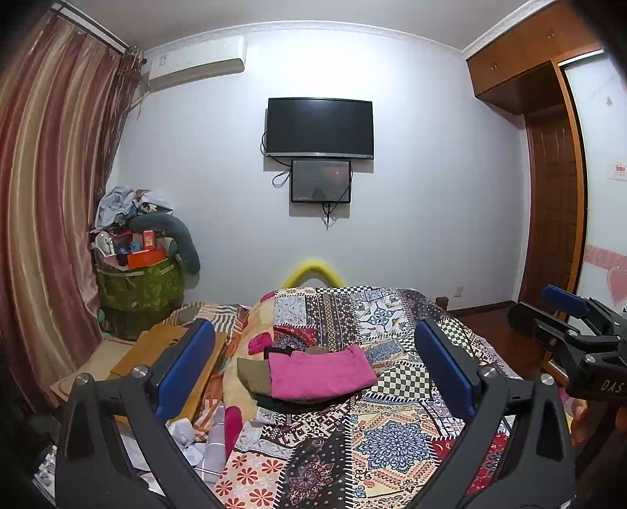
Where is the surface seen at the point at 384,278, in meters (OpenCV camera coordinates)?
(0.528, 0.196, 1.759)

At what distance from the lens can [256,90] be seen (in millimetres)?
1423

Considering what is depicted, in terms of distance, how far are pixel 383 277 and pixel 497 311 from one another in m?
1.40

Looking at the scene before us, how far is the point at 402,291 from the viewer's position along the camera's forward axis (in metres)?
0.95

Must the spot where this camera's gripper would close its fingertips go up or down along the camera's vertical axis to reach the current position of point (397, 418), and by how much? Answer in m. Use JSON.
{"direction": "down", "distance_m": 0.291}

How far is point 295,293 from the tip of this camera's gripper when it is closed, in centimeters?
85.1

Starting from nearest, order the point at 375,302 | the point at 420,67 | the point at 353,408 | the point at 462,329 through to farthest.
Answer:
the point at 353,408 < the point at 462,329 < the point at 375,302 < the point at 420,67

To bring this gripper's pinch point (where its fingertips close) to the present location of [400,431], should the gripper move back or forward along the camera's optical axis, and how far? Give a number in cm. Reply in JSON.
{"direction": "forward", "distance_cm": 19.3}

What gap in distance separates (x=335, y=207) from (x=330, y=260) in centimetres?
37.5

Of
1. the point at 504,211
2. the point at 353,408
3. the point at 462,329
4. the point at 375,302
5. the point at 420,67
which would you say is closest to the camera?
the point at 353,408

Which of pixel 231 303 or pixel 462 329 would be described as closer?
pixel 462 329

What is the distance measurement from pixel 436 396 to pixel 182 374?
59.6 cm

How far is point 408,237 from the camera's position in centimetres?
170.3

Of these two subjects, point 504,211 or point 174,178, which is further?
point 504,211

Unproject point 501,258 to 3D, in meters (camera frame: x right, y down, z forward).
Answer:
(1.797, 0.055, 1.806)

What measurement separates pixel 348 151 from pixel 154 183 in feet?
4.83

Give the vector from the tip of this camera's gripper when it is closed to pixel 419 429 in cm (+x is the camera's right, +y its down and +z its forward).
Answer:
(19.2, 28.9, 18.9)

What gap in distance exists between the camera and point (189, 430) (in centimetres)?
37.5

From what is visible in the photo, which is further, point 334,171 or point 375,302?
point 334,171

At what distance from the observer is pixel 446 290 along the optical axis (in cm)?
182.4

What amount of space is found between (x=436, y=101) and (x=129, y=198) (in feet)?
8.28

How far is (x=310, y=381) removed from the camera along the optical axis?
0.53 metres

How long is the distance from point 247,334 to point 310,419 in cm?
47.1

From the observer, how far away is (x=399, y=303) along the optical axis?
2.940 ft

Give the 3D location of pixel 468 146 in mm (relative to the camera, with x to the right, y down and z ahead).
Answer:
(1299, -891, 1579)

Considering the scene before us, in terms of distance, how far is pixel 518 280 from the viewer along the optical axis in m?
1.83

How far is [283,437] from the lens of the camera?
39.1 cm
